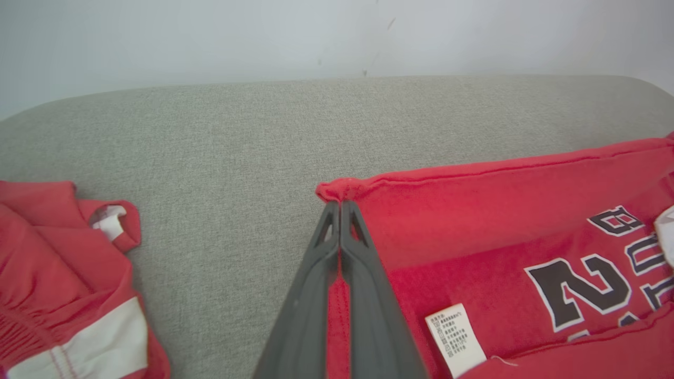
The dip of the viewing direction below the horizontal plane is 54°.
